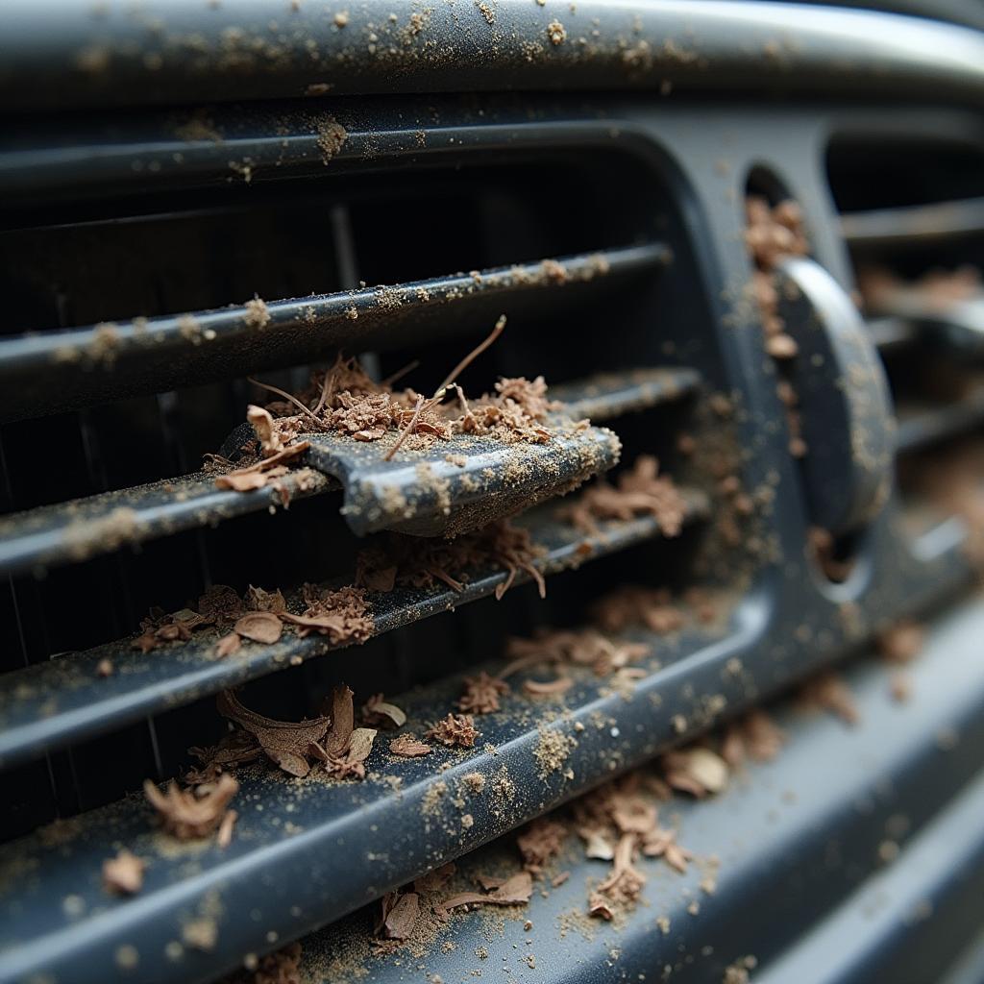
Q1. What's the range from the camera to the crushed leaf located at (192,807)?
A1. roughly 119 millimetres

